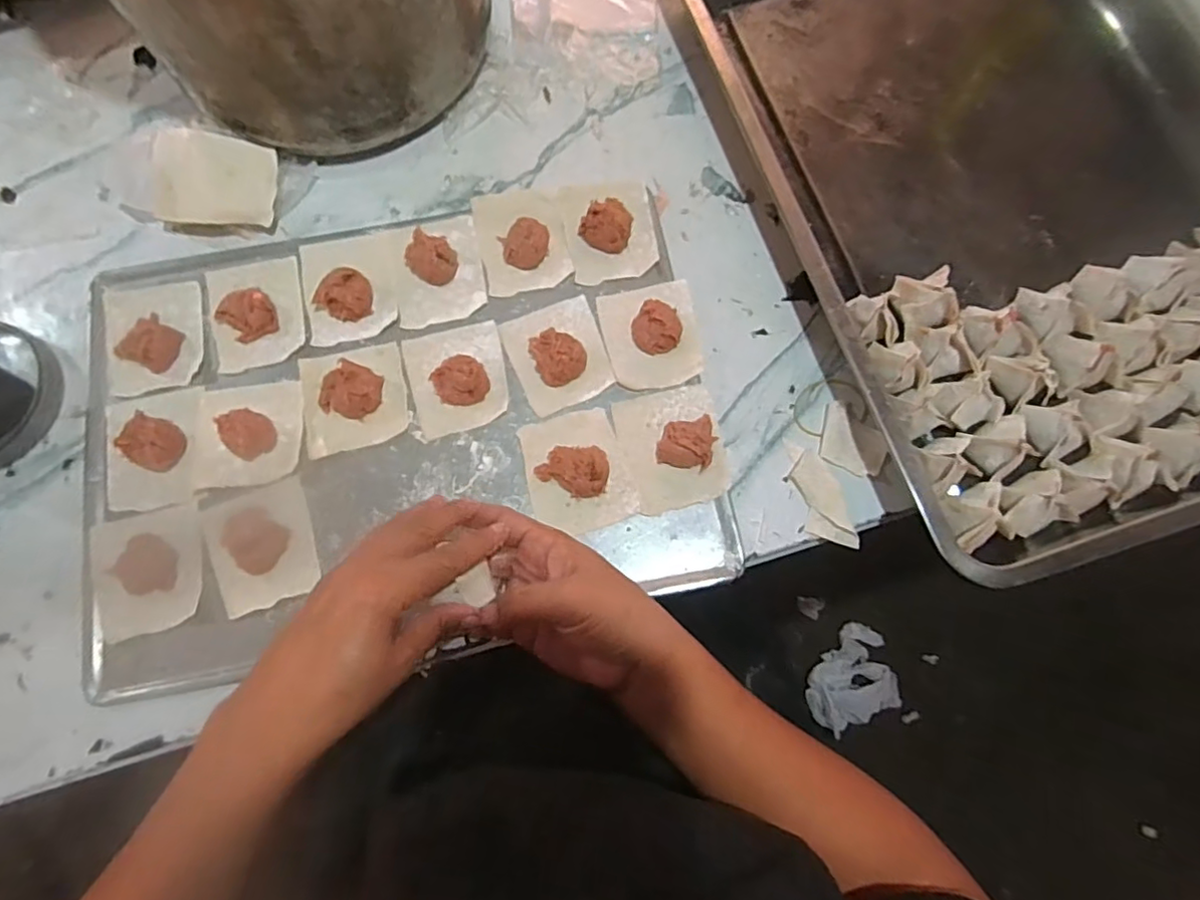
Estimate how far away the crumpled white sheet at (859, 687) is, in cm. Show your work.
Edge pixels: (847, 622), (890, 710)
Physical size: about 16.2 cm
Size in pixels = sqrt((890 - 847)^2 + (710 - 622)^2) = 98 px
Focal length: about 610 px
Distance = focal length * physical size / size in pixels = 610 * 16.2 / 98 = 100.8 cm
